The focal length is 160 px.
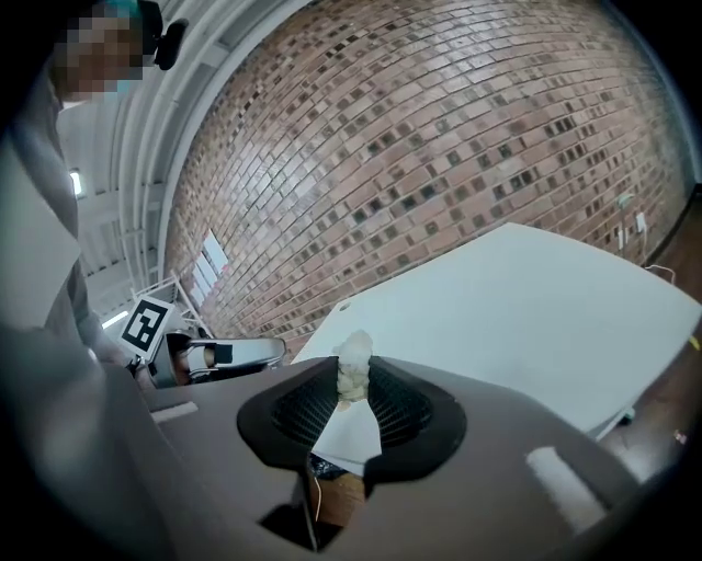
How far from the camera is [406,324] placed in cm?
36.1

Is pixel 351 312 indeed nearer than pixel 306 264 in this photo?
Yes

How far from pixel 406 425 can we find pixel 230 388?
87 millimetres

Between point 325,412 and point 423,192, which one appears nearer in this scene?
point 325,412

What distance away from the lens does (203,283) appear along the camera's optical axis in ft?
4.261

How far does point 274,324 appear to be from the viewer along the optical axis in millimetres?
1087

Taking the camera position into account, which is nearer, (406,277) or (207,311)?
(406,277)

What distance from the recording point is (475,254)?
16.70 inches

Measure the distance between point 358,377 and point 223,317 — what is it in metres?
1.845

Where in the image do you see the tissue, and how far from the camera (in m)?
(353, 367), 0.102 m

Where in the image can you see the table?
(527, 297)

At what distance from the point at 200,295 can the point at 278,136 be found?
179.0cm

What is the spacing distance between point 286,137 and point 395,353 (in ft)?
3.010

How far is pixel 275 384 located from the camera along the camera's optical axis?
67mm

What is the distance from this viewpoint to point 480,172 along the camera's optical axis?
1.399 ft

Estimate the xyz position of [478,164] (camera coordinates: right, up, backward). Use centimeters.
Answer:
(43.5, 39.2, -41.9)

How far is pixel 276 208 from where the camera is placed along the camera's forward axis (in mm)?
736

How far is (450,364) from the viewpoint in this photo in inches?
8.23

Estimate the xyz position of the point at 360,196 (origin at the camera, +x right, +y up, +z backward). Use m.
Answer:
(0.031, 0.317, -0.599)
